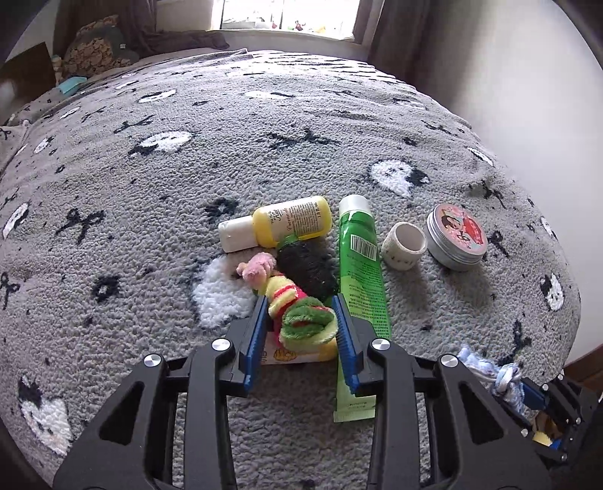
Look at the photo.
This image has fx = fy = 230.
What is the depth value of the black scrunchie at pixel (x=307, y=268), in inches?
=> about 5.7 in
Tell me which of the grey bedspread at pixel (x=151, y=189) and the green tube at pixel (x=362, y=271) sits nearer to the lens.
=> the green tube
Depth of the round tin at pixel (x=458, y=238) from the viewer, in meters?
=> about 0.173 m
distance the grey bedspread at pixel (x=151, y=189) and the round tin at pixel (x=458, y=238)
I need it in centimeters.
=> about 29.8 cm
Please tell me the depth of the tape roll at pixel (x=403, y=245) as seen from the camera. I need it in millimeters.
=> about 175 mm
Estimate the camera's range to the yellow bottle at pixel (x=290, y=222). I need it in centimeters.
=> about 15.9 cm
